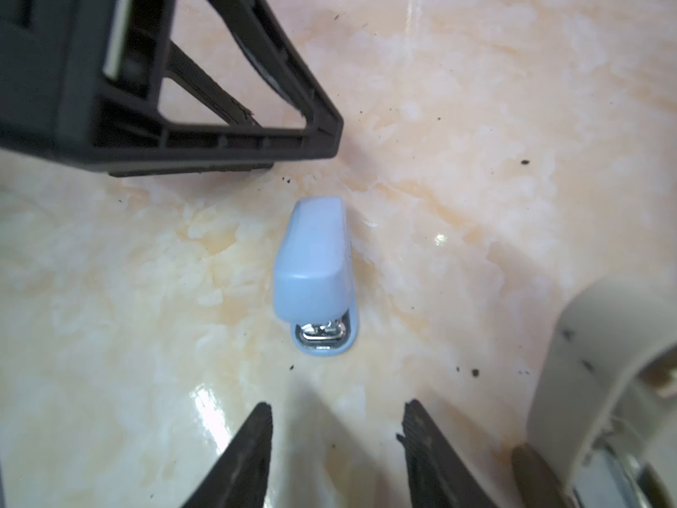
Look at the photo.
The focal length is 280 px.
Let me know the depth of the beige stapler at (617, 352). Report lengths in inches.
It's about 2.1in away.
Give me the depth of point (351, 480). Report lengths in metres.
It's about 0.101m away.
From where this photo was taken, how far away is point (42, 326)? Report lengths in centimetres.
Roughly 13.6cm.
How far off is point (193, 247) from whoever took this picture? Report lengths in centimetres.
Estimated at 14.8cm.
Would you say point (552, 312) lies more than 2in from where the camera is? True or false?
True.
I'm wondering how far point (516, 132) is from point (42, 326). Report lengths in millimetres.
It's about 264mm.
